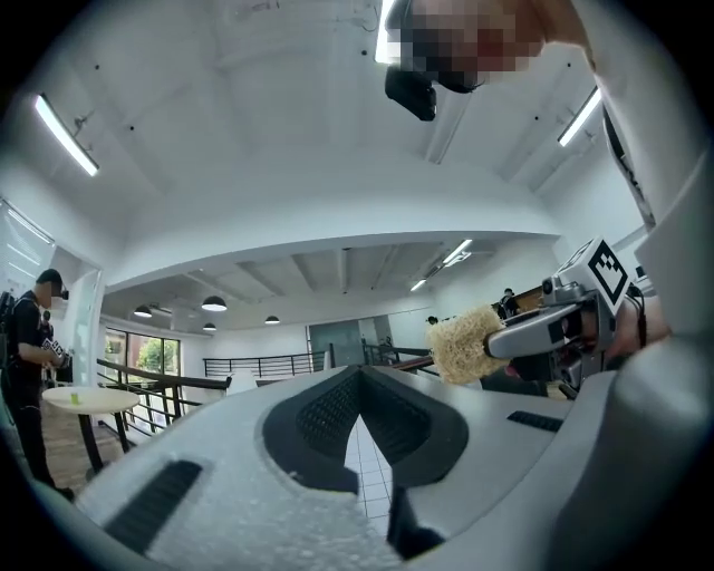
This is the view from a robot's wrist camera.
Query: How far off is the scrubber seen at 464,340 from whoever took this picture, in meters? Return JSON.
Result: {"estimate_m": 0.15}
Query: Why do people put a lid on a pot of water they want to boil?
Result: It traps heat, so the water boils sooner.
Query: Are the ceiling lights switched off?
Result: No, several are lit.
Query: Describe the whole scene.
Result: This is a wide fisheye view of a bright indoor space with a white ceiling, strip lights and dark railings. A grey gripper fills the foreground, and on the right another gripper with a black-and-white square marker holds a rough, tan block. A person in dark clothes stands by a small pale table on the left, and part of someone with a blurred face shows at the top.
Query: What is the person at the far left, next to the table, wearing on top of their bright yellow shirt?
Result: Their shirt is dark, not bright yellow.
